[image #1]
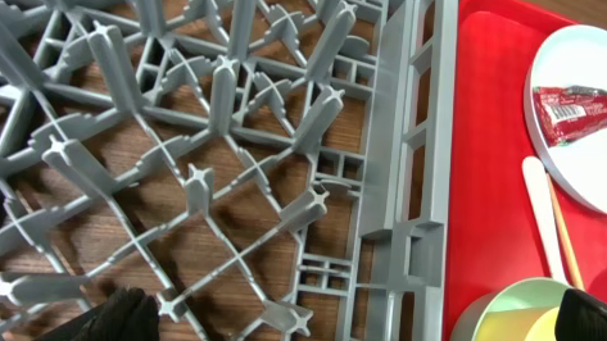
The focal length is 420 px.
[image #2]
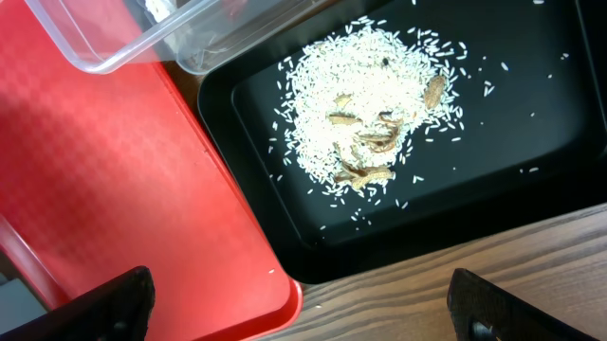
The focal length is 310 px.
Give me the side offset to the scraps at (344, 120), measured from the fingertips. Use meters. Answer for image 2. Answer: 0.033 metres to the right, approximately.
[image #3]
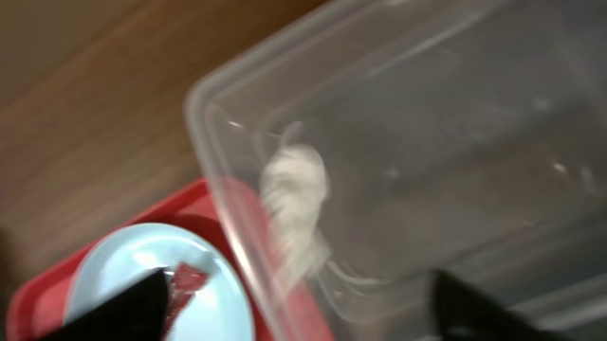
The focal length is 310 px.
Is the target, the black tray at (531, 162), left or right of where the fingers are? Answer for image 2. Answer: Pretty sure it's right.
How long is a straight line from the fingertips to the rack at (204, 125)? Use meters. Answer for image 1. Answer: roughly 0.196 metres
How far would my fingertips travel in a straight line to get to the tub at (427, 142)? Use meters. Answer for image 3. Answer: The tub at (427, 142) is 0.189 metres away.
